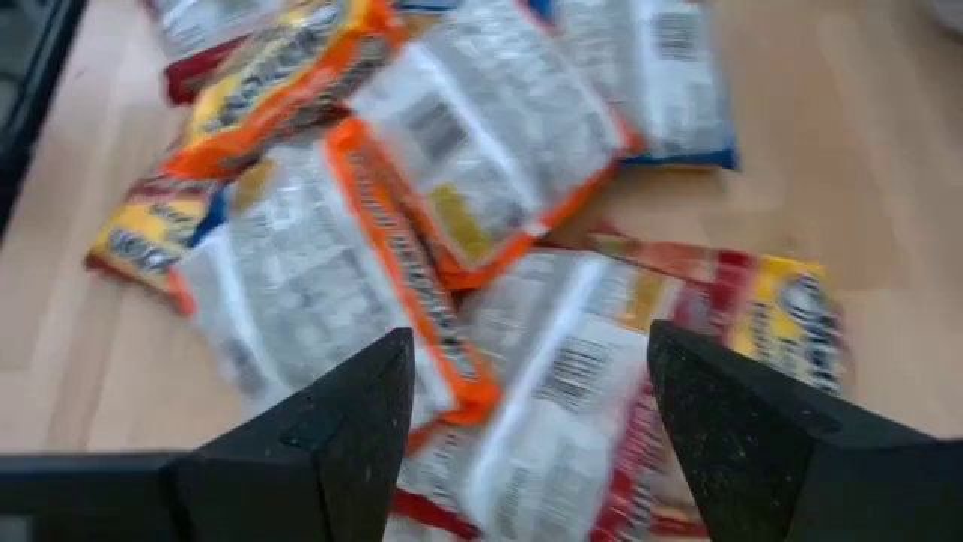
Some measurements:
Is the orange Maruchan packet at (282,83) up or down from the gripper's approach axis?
Up.

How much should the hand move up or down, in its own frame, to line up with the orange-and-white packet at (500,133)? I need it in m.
0.036 metres up.

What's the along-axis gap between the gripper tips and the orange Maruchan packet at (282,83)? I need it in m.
0.166 metres.

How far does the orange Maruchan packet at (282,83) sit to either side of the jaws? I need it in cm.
11.0 centimetres left.

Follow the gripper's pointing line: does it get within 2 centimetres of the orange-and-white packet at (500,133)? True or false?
False.

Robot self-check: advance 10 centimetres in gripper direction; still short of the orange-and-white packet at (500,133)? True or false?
True.

